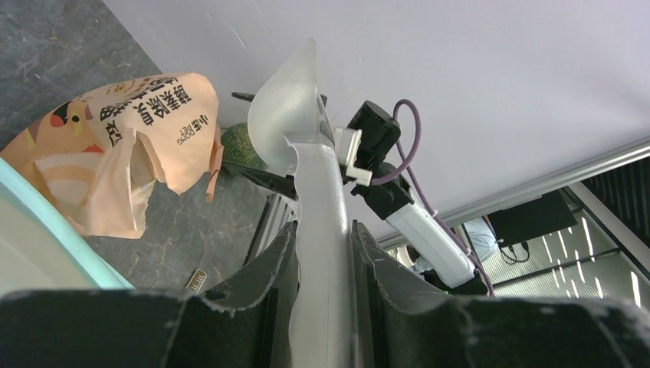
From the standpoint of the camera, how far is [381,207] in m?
0.502

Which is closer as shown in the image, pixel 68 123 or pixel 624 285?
pixel 68 123

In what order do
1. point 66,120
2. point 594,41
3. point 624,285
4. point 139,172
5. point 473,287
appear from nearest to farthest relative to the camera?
point 139,172 < point 66,120 < point 473,287 < point 594,41 < point 624,285

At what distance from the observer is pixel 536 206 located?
962 millimetres

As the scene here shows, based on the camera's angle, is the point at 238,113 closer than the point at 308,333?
No

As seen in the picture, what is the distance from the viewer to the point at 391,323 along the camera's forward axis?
0.054m

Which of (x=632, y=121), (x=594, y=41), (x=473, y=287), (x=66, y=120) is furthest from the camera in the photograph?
(x=632, y=121)

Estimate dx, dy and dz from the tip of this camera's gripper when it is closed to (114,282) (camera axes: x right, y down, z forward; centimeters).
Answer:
(-20.1, 7.3, 15.8)

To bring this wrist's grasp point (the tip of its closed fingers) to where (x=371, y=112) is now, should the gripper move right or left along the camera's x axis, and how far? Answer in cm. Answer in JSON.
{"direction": "right", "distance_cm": 5.9}

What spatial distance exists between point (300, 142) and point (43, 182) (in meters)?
0.290

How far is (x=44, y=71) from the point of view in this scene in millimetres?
462

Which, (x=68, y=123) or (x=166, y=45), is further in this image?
(x=166, y=45)

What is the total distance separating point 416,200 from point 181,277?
0.395m

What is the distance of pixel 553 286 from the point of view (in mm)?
3897

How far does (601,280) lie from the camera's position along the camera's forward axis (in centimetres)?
370.2

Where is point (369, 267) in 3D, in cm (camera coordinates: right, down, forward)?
(1.1, 2.3, 9.1)

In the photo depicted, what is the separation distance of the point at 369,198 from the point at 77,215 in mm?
350

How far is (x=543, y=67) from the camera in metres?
0.691

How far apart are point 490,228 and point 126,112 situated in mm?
976

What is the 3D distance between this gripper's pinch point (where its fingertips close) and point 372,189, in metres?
0.344

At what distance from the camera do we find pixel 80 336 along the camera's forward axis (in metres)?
0.031

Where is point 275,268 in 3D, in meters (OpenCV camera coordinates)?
(-0.015, 0.023, 0.090)

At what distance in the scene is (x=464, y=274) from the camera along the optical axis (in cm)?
53.9

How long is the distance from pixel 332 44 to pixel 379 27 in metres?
0.100

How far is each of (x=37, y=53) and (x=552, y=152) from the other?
1.016m

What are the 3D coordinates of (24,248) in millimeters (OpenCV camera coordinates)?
(-296, 61, 317)

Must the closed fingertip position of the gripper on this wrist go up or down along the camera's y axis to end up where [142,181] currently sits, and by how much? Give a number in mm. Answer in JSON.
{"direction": "up", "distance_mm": 22}
